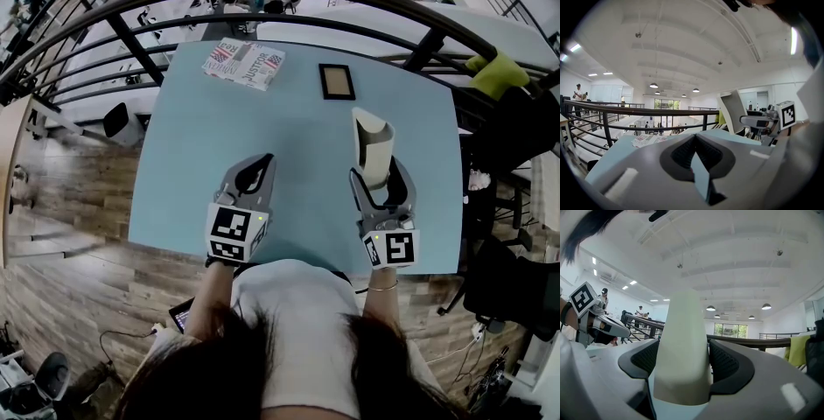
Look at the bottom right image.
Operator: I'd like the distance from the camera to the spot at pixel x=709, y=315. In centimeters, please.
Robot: 669.6 cm
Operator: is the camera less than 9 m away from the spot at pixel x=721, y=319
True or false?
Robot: true
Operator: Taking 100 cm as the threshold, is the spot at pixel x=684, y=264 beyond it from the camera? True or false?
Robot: true
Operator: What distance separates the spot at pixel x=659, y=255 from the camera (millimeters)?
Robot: 2264 mm
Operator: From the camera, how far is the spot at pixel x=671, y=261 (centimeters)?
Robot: 255.5 cm
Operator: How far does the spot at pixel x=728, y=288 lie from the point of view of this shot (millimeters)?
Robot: 3949 mm
